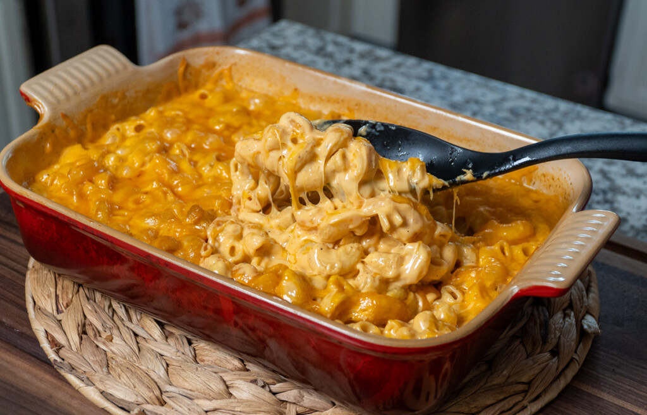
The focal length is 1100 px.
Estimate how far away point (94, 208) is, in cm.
70.6
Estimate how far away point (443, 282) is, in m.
0.665
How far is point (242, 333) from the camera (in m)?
0.621
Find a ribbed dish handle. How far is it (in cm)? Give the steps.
Location: (74, 79)
Opposite edges: (25, 100), (125, 57)
Apparent size = sqrt((125 - 25)^2 + (100 - 57)^2) = 109 px
Physical size: about 7.7 cm
Depth = focal length * physical size / apparent size = 1100 * 7.7 / 109 = 77.7 cm
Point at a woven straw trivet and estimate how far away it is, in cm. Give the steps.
Location: (242, 384)
Opposite edges: (41, 345), (580, 360)
Apparent size = sqrt((580 - 41)^2 + (360 - 345)^2) = 539 px
Physical size: about 32.7 cm
Depth = focal length * physical size / apparent size = 1100 * 32.7 / 539 = 66.7 cm
